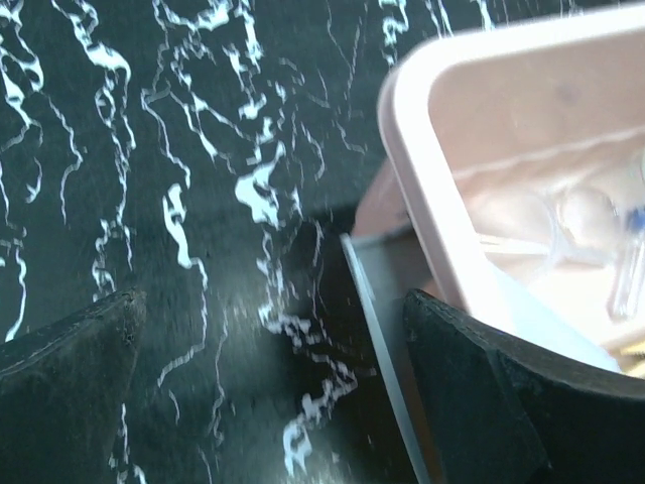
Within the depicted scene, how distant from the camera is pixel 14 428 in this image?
0.235 ft

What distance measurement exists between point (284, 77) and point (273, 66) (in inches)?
0.45

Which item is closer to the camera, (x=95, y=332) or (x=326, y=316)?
(x=95, y=332)

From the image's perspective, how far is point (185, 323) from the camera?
0.800 ft

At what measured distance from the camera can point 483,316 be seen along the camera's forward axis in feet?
0.416

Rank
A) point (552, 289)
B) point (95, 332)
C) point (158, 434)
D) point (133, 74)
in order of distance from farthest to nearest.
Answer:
point (552, 289), point (133, 74), point (158, 434), point (95, 332)

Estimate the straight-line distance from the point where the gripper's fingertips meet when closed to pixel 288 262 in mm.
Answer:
119

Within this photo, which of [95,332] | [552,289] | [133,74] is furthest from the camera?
[552,289]

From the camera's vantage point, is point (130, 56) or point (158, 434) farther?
point (130, 56)

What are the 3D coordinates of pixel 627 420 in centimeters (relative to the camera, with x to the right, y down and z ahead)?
(3.9, 2.3, 5.9)

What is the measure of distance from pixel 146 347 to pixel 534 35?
0.230 m

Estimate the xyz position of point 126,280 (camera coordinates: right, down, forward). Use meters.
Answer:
(-0.114, 0.023, 0.243)

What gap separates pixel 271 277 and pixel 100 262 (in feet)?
0.331

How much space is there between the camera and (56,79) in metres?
0.267

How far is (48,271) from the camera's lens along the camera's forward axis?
234mm

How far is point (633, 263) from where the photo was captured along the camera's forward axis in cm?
32.0

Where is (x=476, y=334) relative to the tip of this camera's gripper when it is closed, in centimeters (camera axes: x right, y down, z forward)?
(5.3, 0.2, -4.3)

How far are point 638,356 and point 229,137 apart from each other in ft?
0.986

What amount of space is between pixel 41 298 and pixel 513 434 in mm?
242

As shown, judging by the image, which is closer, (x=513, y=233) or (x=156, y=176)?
(x=156, y=176)

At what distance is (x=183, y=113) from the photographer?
0.279m

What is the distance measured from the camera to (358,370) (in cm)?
25.8

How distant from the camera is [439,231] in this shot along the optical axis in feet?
0.438

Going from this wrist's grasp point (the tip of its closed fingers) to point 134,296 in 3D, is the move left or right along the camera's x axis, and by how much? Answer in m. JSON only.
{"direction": "left", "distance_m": 0.043}

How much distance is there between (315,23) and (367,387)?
0.840ft

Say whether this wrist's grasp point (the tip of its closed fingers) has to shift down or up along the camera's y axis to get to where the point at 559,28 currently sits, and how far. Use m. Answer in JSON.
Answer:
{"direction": "up", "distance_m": 0.096}

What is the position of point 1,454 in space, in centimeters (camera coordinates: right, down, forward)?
(-5.5, 3.6, 6.8)
